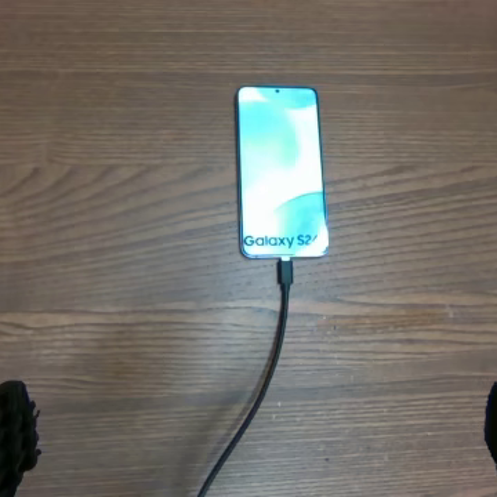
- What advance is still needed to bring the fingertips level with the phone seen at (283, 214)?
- about 29.1 cm
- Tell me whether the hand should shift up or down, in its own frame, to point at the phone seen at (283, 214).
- down
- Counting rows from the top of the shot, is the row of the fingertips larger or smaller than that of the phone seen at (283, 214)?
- larger
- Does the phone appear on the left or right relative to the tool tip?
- right
